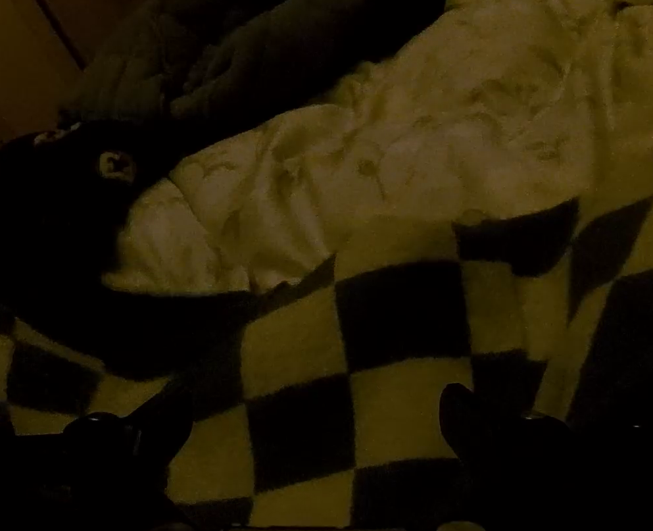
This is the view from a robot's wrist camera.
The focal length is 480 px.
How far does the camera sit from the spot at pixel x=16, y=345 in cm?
29.4 centimetres

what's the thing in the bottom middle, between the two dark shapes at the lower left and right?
a checkered blanket

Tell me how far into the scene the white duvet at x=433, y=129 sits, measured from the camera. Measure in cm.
36.2 centimetres

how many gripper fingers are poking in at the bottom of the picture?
two

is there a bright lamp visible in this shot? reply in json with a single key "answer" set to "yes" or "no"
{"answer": "no"}

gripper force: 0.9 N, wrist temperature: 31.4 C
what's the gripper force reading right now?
0.9 N

